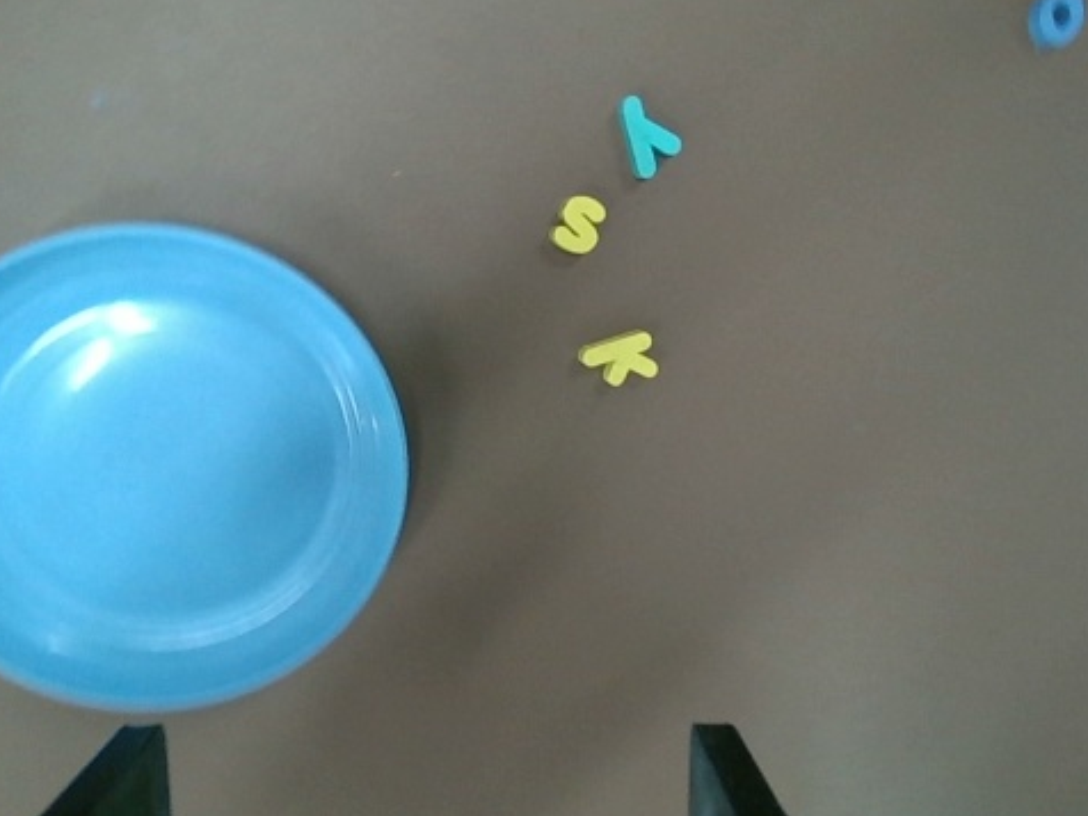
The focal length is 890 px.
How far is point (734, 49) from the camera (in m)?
0.386
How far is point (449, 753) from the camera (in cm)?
43.0
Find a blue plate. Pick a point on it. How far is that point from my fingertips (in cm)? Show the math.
Where the fingertips would meet: at (431, 745), depth: about 16.4 cm
Blue plate: at (140, 465), depth: about 36.2 cm
Ahead = object depth - fingertip depth = 36.2 - 16.4 = 19.8 cm
Right of the fingertips: about -13.2 cm
Down from the fingertips: about -4.0 cm
Straight-line distance = sqrt(ahead^2 + right^2 + down^2) = sqrt(19.8^2 + (-13.2)^2 + (-4.0)^2) = 24.1 cm
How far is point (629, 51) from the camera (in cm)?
37.6
